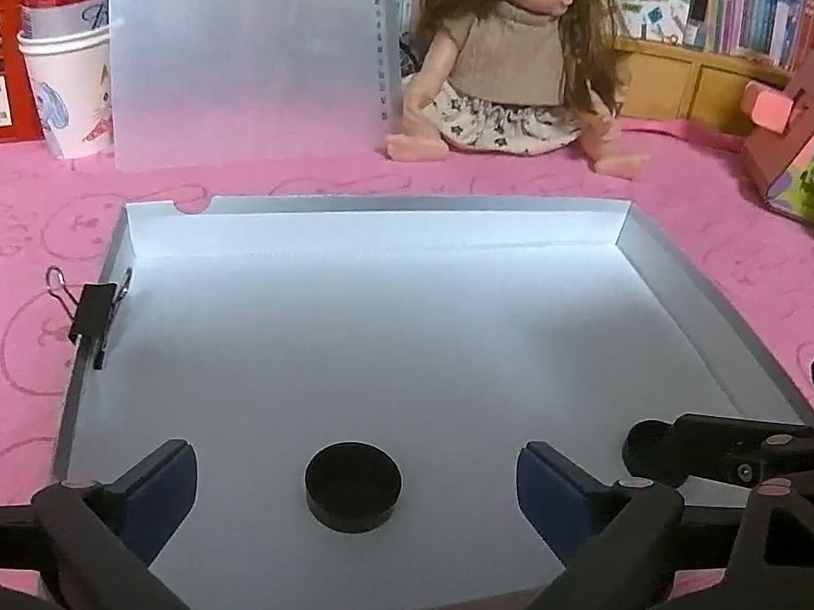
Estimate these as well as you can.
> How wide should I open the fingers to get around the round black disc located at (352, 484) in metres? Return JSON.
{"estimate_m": 0.034}
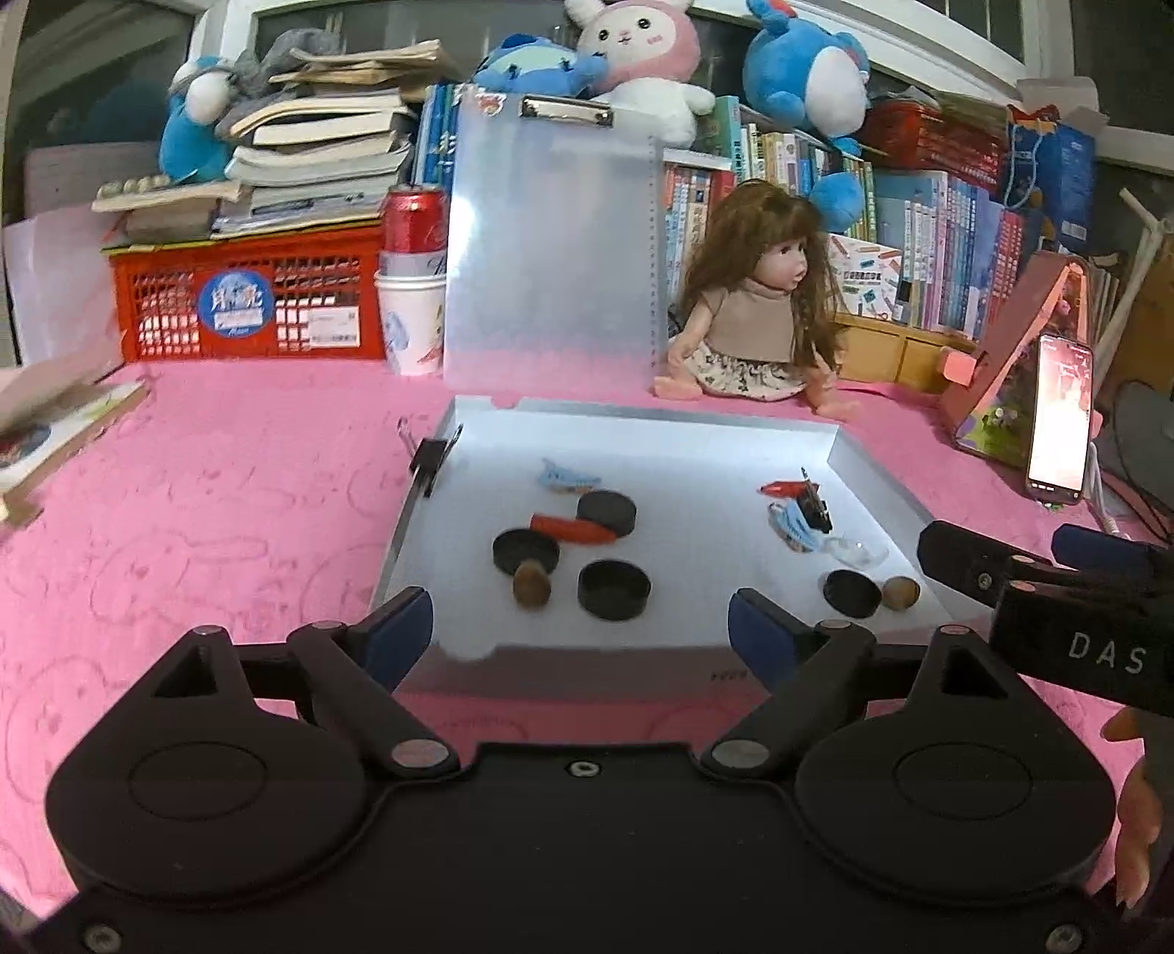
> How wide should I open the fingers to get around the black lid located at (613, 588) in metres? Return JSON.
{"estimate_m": 0.034}
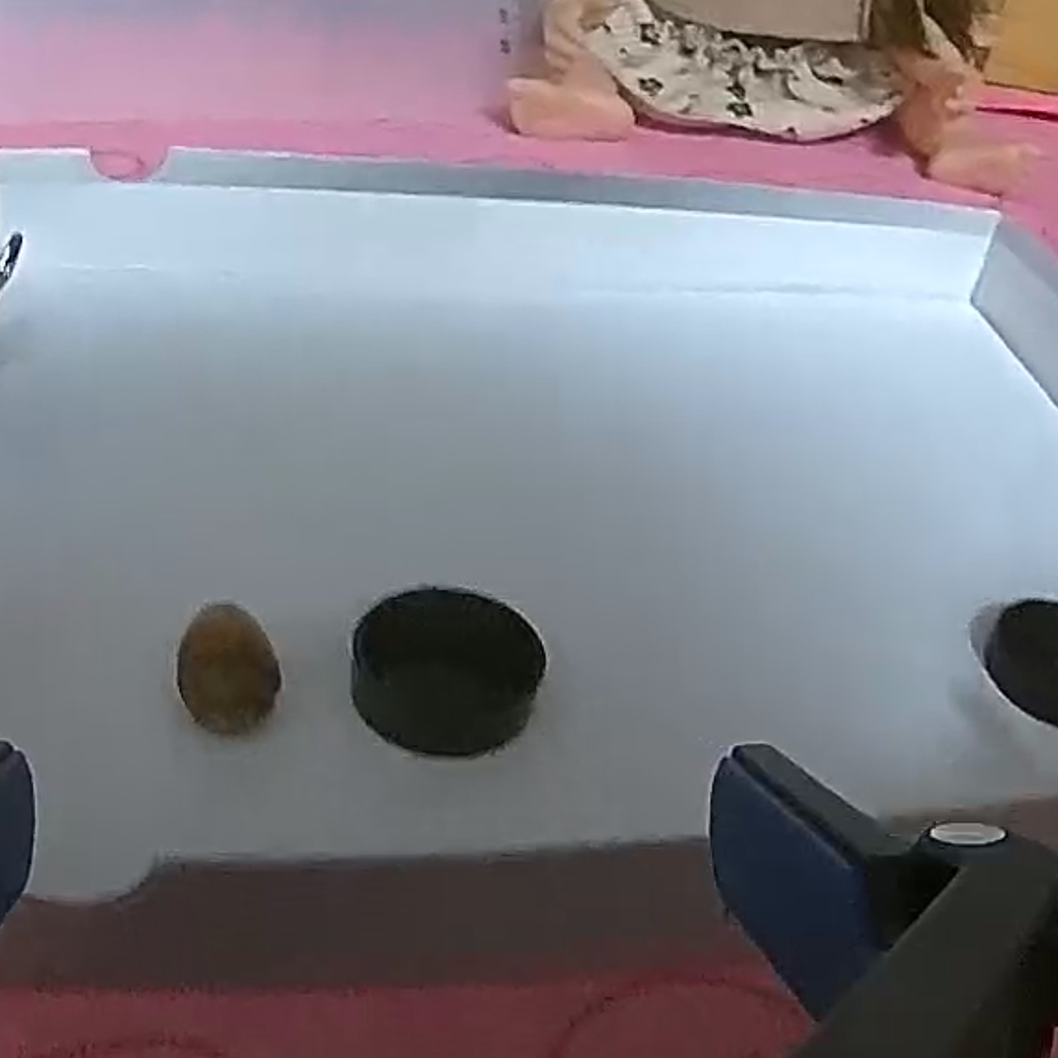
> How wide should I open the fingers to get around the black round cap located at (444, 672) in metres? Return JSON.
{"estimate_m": 0.033}
